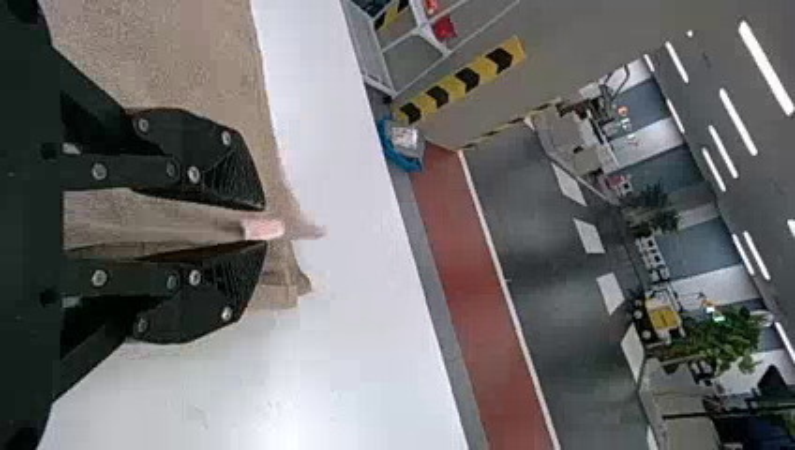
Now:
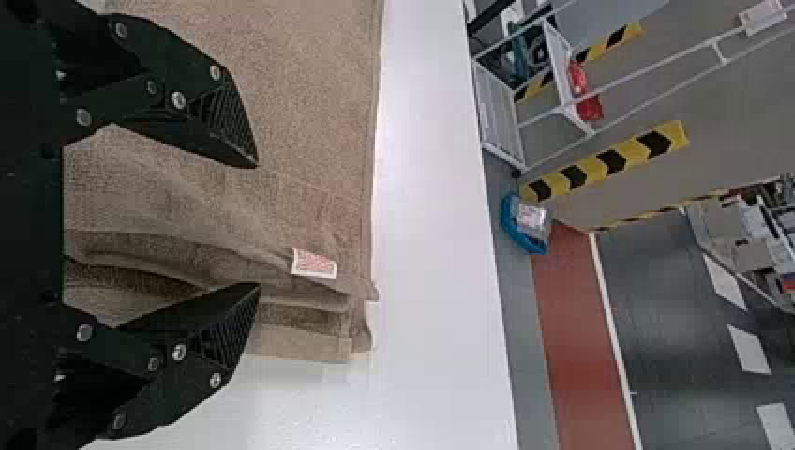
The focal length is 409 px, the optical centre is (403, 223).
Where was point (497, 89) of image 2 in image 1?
[358, 17]
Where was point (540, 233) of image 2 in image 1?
[414, 152]
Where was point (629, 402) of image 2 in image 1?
[506, 292]
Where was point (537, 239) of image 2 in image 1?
[411, 157]
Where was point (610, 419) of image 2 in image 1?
[492, 304]
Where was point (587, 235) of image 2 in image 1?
[456, 152]
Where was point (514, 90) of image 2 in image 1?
[374, 17]
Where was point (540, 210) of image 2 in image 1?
[412, 131]
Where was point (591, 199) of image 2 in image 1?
[456, 117]
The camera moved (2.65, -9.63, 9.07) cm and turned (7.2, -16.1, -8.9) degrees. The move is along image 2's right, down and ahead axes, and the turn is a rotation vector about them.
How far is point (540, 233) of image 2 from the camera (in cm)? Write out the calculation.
Same point in image 1: (414, 152)
Lens distortion: small
With the camera's turn undone = (414, 152) rotated by (-7.2, 16.1, 8.9) degrees = (539, 214)
Shift in y = 214 - 233 = -19 px
Pixels from centre = 214 - 223 = -9 px
Depth = (focal length * move down - pixels from centre * move ahead) / shift = (409 * (-9.63) - (-9) * 9.07) / (-19) = (-3938.67 - (-81.63)) / (-19) = -3857.04 / (-19) = 203.0 cm
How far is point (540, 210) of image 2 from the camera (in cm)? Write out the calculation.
Same point in image 1: (412, 131)
Lens distortion: small
With the camera's turn undone = (412, 131) rotated by (-7.2, 16.1, 8.9) degrees = (540, 192)
Shift in y = 192 - 210 = -18 px
Pixels from centre = 192 - 223 = -31 px
Depth = (focal length * move down - pixels from centre * move ahead) / shift = (409 * (-9.63) - (-31) * 9.07) / (-18) = (-3938.67 - (-281.17)) / (-18) = -3657.5 / (-18) = 203.2 cm
